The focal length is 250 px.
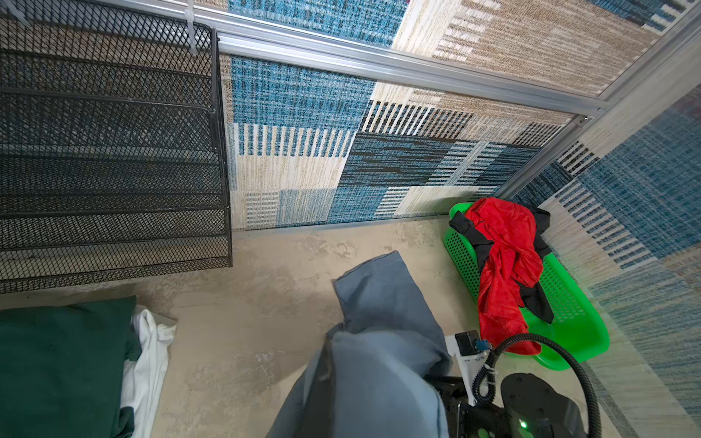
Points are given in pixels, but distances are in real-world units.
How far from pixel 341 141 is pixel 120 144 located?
0.34 metres

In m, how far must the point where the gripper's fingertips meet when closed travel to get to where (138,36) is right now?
0.33

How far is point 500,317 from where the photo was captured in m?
0.49

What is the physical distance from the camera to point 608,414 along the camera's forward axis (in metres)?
0.55

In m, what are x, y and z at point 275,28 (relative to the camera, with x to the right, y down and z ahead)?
(-0.069, -0.195, 0.277)

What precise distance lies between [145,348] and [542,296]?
862mm

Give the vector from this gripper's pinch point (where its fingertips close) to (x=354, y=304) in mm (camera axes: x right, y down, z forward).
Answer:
(38, 134, 425)

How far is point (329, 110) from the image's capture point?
0.41m

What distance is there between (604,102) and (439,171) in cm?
35.4

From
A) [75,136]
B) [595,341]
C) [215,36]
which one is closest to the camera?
[215,36]

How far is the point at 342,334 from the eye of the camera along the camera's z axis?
0.304ft

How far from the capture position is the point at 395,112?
1.468 ft

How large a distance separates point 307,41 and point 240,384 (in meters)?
0.48

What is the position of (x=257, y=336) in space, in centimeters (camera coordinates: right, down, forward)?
(-14.3, 20.9, 43.8)

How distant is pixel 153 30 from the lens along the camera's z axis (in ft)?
0.79

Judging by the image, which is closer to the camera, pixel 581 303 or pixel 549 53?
pixel 549 53

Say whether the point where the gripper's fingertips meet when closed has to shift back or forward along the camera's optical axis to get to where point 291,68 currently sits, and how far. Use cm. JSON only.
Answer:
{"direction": "forward", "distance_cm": 24.6}

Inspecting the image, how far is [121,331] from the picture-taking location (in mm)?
352

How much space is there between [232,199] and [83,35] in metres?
0.30

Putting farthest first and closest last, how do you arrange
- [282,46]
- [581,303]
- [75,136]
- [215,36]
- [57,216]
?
[581,303]
[57,216]
[75,136]
[282,46]
[215,36]

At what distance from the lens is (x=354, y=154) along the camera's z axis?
1.646ft

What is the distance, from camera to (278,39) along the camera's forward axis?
0.28 meters

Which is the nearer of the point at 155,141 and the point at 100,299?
the point at 155,141

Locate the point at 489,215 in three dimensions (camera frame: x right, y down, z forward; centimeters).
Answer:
(41.1, 0.9, 66.0)

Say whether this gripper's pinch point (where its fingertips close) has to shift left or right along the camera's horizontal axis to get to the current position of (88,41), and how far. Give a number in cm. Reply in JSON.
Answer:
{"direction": "left", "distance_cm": 24.1}

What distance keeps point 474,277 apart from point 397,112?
41.0cm
